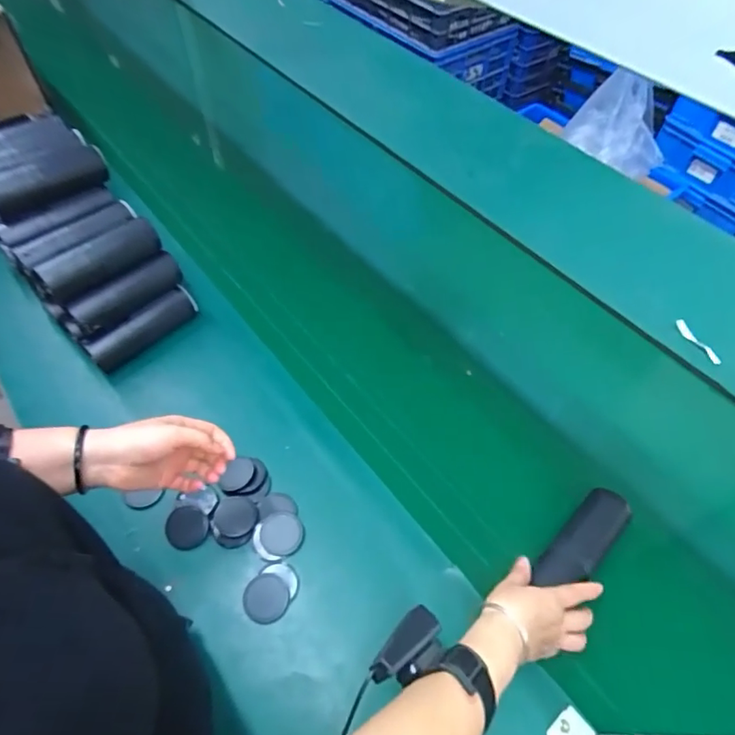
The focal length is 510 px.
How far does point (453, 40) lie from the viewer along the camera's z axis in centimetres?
179.9

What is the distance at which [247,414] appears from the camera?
0.751 m

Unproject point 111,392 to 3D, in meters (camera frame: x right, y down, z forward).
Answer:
(-0.388, 0.038, 0.767)

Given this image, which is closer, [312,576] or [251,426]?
[312,576]

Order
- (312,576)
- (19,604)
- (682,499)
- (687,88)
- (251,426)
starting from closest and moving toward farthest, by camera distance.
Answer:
(687,88), (19,604), (312,576), (251,426), (682,499)

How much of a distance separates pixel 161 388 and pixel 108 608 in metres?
0.528

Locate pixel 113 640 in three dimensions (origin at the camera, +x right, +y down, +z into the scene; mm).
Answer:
(-133, 143, 265)

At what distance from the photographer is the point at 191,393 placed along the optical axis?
2.506 feet

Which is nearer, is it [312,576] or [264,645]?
[264,645]

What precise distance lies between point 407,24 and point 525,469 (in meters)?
1.697

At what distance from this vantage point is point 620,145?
5.123ft

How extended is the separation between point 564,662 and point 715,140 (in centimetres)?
165.8

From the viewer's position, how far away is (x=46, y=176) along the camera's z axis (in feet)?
2.427

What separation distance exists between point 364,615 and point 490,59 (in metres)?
2.055

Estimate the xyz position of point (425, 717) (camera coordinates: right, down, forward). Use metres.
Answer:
(0.041, 0.249, 0.360)

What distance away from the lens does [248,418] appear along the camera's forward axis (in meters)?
0.746

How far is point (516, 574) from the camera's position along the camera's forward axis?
1.829 ft

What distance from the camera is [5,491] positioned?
28.1cm

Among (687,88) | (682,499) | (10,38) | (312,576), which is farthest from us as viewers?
(10,38)

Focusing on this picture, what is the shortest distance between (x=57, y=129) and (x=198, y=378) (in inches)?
17.85

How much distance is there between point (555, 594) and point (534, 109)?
73.41 inches

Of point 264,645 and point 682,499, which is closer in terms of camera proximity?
point 264,645

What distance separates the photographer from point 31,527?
277mm
